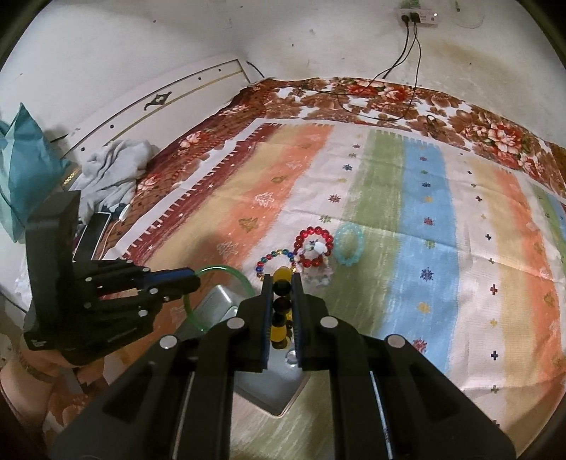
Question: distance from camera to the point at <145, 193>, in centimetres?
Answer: Maybe 51.8 cm.

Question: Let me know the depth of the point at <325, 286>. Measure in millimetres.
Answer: The depth is 296 mm.

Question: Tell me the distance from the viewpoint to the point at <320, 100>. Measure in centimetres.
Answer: Depth: 77.4 cm.

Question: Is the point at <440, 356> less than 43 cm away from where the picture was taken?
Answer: yes

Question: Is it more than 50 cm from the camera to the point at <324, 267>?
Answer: no

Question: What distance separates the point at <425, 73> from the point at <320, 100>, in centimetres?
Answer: Estimated: 52.8 cm.

